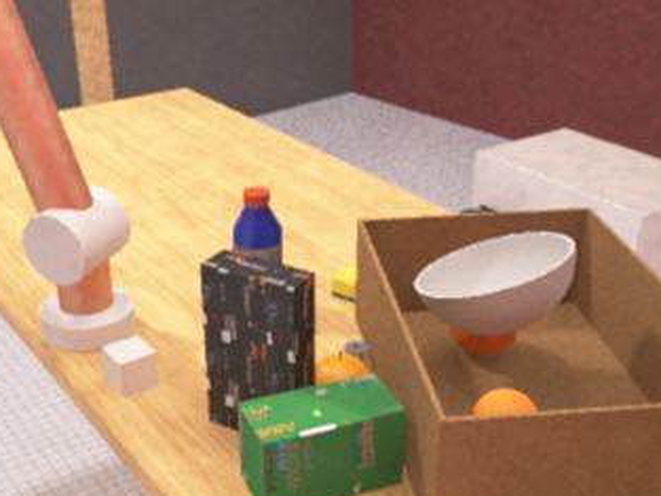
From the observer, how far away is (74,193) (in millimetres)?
963

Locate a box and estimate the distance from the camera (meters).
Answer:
[254, 330], 0.817 meters

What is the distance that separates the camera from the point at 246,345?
2.718 feet

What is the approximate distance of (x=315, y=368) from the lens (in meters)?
0.885

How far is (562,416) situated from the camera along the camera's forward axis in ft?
2.315

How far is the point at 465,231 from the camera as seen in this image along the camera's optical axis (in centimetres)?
105.3

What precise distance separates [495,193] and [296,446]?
89.53 inches

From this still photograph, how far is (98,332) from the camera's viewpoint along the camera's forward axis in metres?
0.994

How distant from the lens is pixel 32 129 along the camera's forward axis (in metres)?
0.936

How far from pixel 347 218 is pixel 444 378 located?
0.429 m

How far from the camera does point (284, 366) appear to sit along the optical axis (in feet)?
2.675

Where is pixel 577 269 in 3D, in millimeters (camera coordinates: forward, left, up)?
(1093, -280, -25)

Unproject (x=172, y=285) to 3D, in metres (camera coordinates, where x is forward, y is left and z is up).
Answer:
(1.148, 0.194, -0.047)
